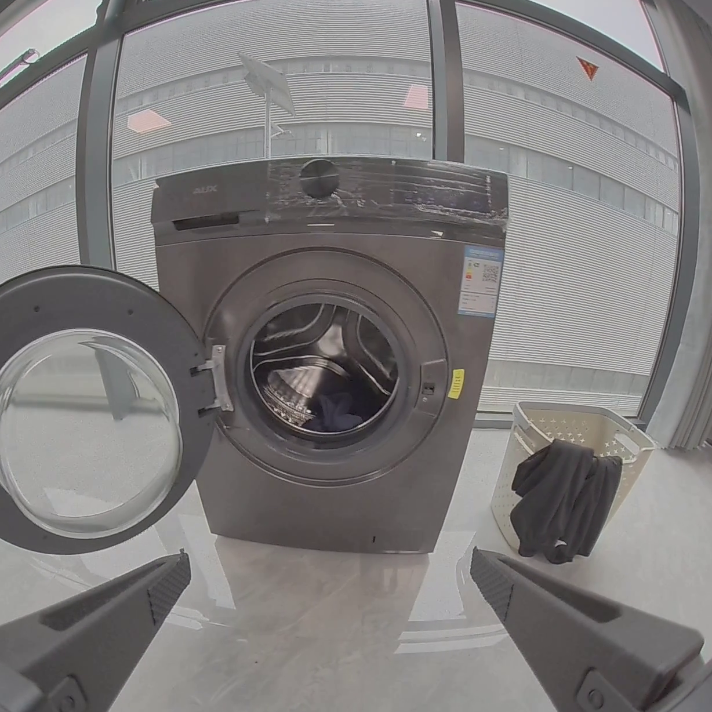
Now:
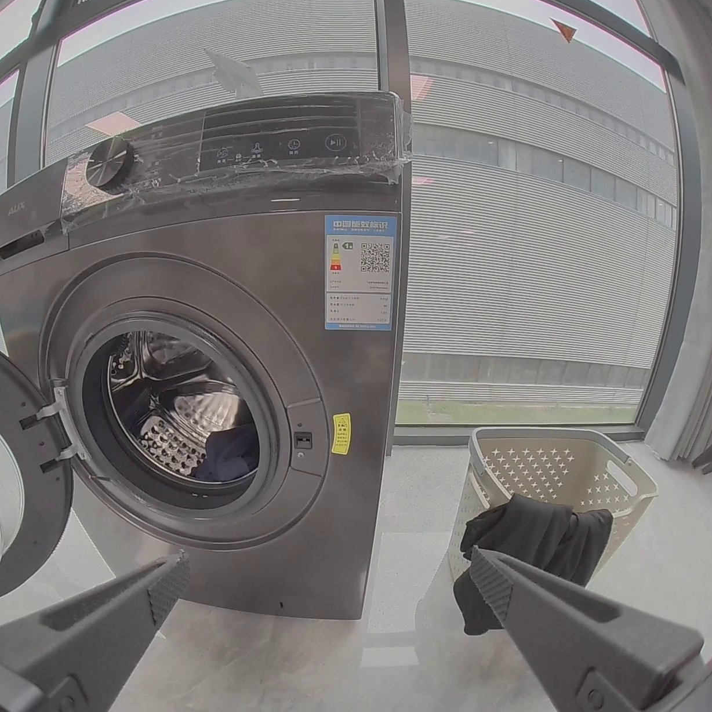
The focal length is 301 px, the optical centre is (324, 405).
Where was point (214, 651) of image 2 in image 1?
[313, 586]
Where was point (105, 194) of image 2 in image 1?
[312, 200]
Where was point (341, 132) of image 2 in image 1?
[480, 196]
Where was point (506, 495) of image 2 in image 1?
[548, 440]
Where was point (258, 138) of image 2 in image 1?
[431, 189]
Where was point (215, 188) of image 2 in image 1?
[400, 215]
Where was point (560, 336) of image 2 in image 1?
[574, 337]
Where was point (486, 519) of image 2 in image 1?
[534, 459]
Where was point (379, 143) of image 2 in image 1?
[499, 206]
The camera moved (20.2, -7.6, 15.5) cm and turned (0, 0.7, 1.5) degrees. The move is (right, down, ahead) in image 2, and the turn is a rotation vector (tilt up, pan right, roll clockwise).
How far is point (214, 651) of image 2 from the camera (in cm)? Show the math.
Same point in image 1: (313, 586)
Lens distortion: too large to triangulate
Depth ≈ 48.4 cm
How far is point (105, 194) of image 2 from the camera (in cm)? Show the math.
Same point in image 1: (312, 200)
Lens distortion: too large to triangulate
Depth ≈ 23.3 cm
